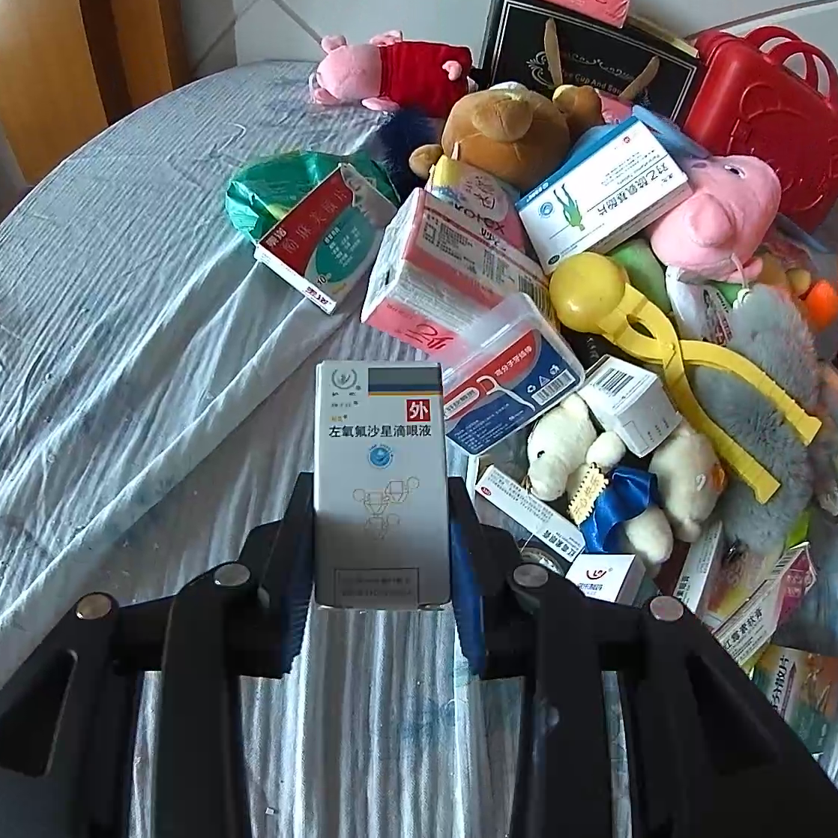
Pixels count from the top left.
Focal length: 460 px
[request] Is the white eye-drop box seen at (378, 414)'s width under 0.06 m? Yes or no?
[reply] yes
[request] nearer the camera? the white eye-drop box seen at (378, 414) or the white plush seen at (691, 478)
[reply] the white eye-drop box
